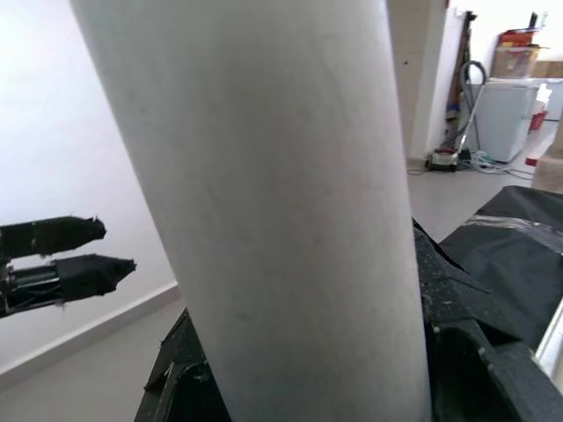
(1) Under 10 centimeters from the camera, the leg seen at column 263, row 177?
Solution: yes
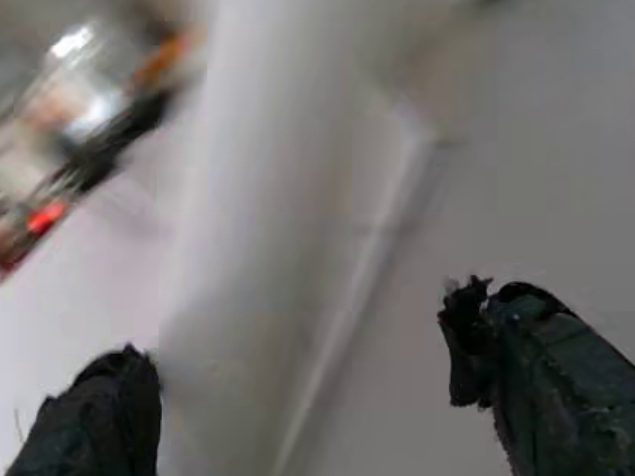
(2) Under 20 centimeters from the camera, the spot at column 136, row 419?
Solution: yes
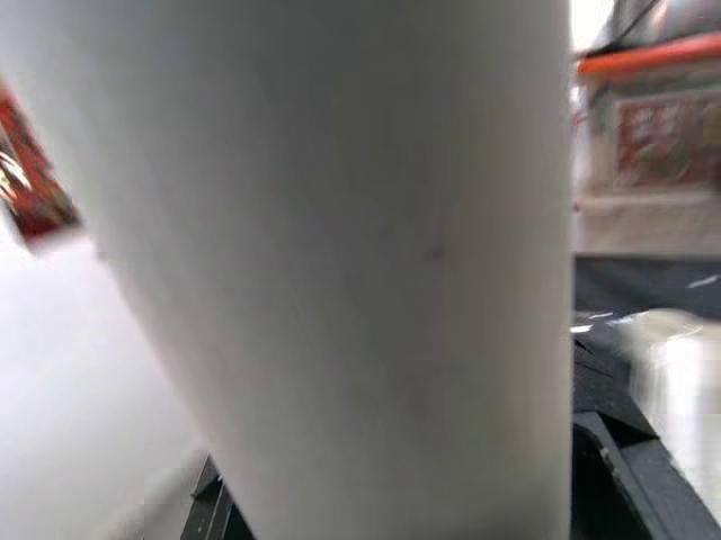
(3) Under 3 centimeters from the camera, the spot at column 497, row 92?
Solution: no
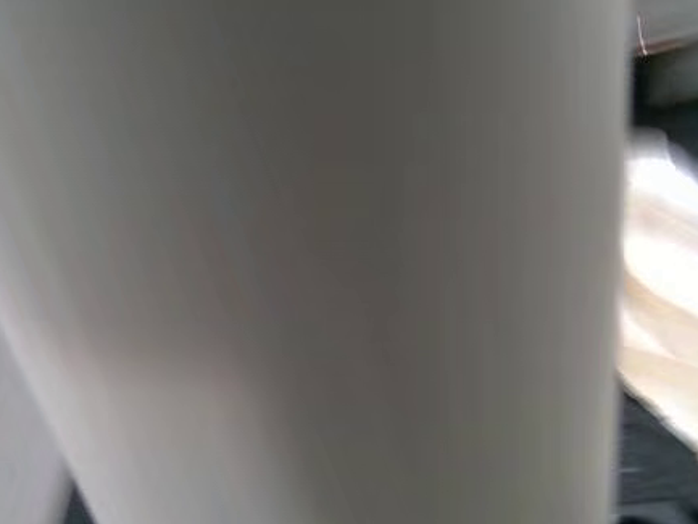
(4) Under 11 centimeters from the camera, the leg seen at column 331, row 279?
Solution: yes
